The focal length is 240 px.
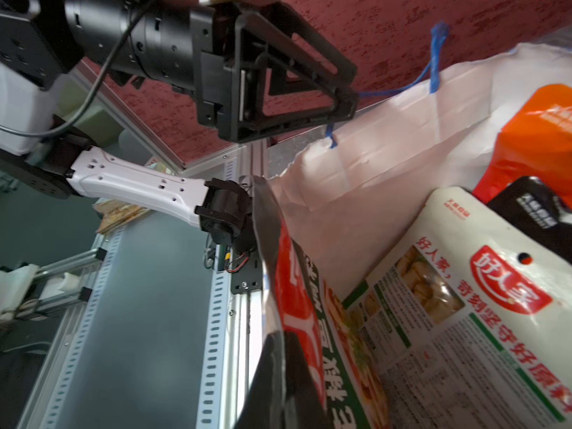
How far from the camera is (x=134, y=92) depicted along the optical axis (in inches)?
21.85

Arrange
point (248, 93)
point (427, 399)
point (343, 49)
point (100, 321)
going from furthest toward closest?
1. point (100, 321)
2. point (343, 49)
3. point (427, 399)
4. point (248, 93)

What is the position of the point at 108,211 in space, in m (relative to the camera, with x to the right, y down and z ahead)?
(-0.560, -0.009, 0.741)

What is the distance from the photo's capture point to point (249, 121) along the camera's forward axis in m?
0.153

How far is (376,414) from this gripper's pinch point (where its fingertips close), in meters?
0.150

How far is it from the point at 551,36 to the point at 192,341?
2.789 ft

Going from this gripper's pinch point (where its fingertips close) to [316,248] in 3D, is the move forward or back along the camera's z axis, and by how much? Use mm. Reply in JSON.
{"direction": "forward", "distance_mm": 135}

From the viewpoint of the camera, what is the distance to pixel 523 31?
0.513 meters

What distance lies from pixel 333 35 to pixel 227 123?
459mm

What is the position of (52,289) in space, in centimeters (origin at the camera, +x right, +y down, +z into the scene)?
(-67.3, 20.1, 67.2)

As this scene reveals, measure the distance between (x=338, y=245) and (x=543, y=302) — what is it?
0.147 meters

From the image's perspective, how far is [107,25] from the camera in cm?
16.0

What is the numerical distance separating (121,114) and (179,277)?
15.56 inches

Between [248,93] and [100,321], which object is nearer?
[248,93]

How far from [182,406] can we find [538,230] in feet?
1.617

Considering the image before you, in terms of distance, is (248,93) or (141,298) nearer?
(248,93)

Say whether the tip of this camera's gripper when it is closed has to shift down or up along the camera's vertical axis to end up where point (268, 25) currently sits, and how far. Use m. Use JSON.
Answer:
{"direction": "up", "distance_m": 0.139}

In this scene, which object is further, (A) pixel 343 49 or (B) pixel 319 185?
(A) pixel 343 49

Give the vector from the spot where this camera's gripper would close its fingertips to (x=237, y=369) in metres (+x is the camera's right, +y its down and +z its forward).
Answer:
(-0.076, 0.180, 0.287)

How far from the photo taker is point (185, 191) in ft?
1.211

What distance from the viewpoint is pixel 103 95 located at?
0.533m

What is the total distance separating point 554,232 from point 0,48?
417 millimetres

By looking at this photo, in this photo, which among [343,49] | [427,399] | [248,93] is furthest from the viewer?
[343,49]

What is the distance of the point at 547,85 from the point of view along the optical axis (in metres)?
0.151

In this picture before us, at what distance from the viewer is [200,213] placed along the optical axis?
0.357 m

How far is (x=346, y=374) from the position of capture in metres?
0.165

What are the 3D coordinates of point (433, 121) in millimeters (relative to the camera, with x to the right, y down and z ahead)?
(107, -63, 177)
